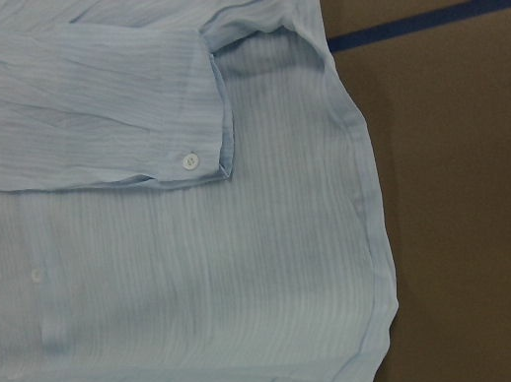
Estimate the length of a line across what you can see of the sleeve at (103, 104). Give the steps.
Real size ≈ 12.2 cm
Edges: (102, 26), (105, 186)
Apparent size = √((105 - 102)² + (186 - 26)²) = 160 px
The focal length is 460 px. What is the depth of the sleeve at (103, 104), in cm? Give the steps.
Distance = focal length × real size / apparent size = 460 × 12.2 / 160 = 35.1 cm
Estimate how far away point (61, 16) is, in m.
0.359
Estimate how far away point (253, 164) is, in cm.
31.8
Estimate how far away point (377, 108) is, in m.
0.292
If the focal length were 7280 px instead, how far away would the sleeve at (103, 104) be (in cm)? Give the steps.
Distance = focal length × real size / apparent size = 7280 × 12.2 / 160 = 555.1 cm
